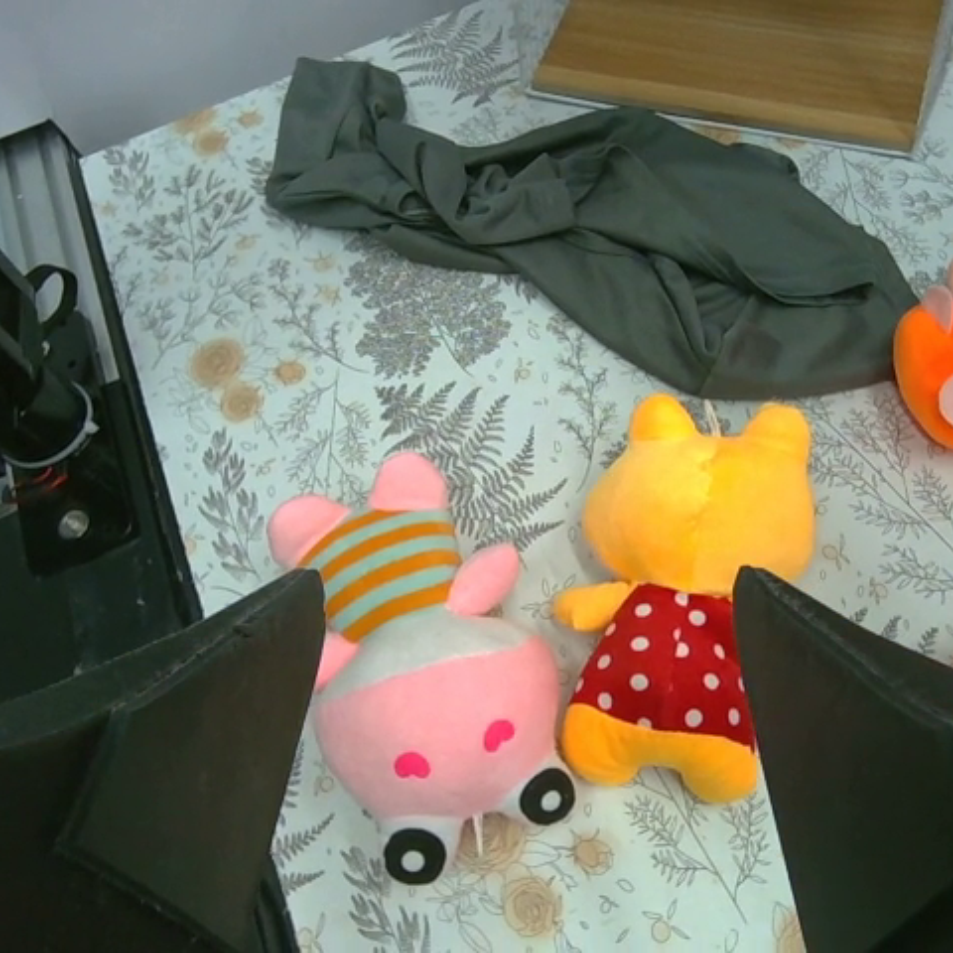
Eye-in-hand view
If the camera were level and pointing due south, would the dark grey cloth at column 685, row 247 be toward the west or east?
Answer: west
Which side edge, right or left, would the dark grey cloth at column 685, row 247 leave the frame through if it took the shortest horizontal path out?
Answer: right
